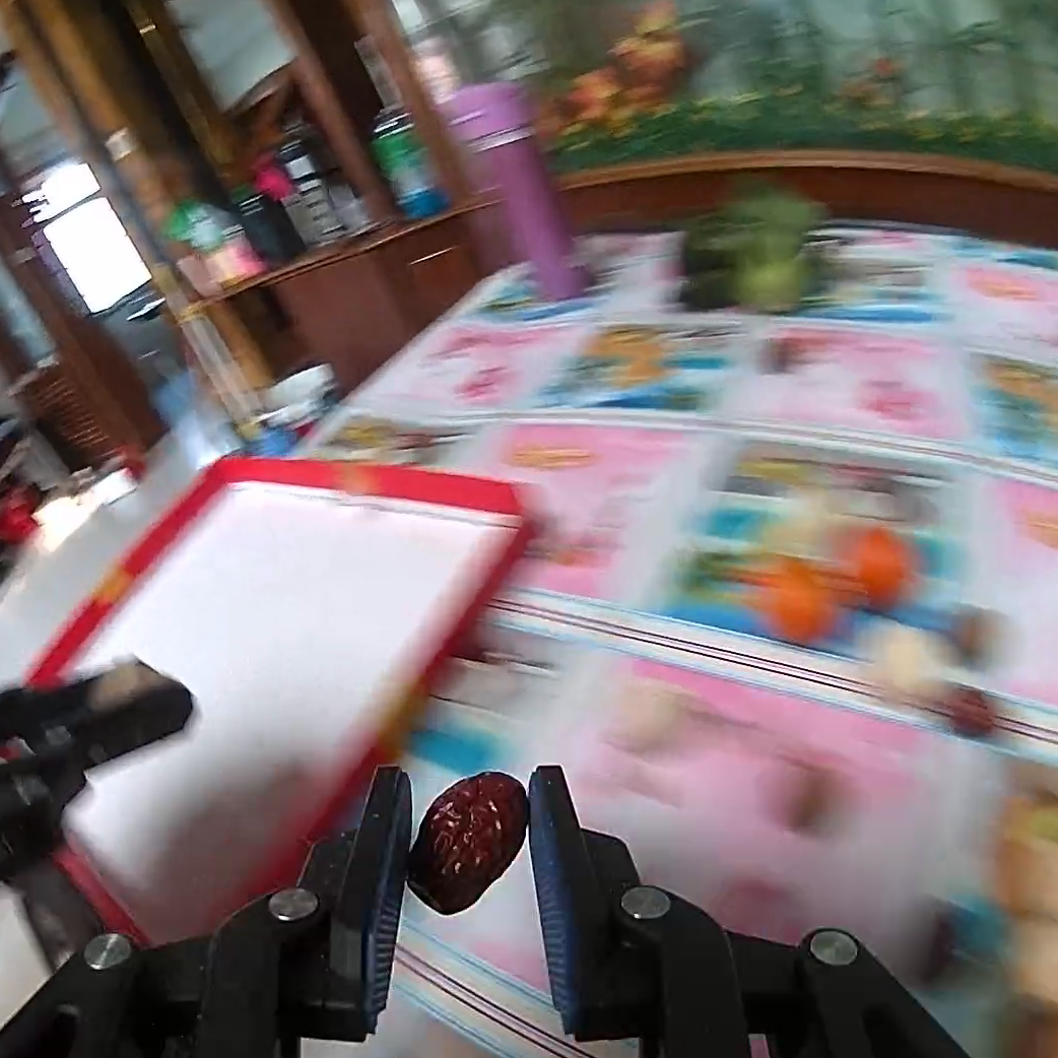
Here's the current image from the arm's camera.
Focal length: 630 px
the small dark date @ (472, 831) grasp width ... 2.0 cm.
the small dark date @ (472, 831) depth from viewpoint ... 11.7 cm.
